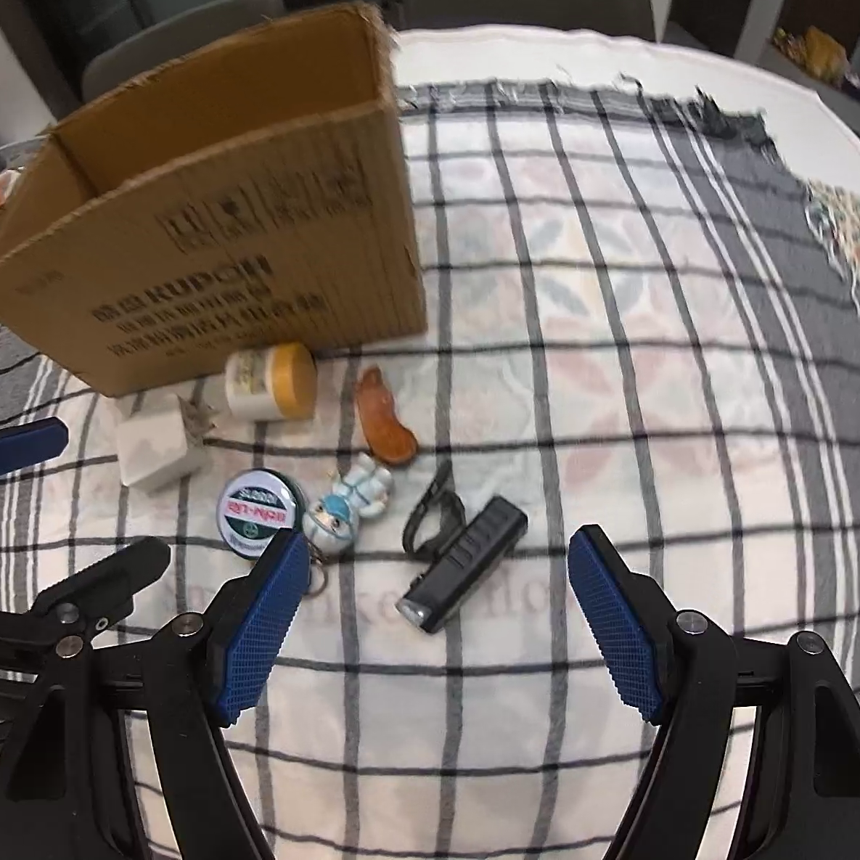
Question: From end to end, how long is the torch? Report lengths in cm.
Answer: 7.0

Question: Identify the one closer to the camera: the checked cloth or the torch.
Answer: torch

